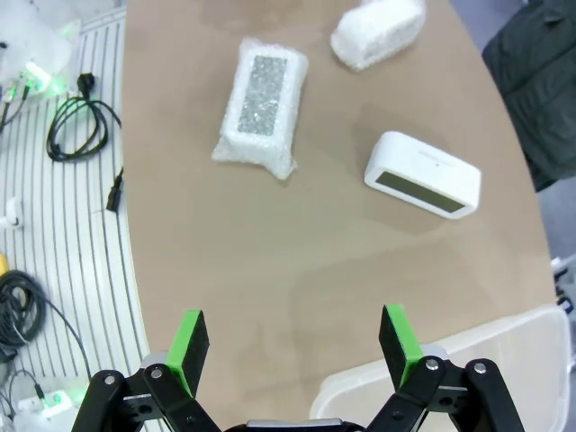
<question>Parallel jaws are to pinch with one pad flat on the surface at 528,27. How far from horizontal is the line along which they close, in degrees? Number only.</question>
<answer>12</answer>
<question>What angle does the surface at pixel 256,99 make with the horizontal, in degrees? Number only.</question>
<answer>2</answer>
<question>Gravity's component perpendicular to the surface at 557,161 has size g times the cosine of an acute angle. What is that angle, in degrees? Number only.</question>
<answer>90</answer>
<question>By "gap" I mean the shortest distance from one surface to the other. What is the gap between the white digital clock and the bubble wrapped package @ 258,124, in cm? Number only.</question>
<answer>8</answer>
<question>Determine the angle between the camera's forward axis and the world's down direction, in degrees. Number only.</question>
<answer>11</answer>
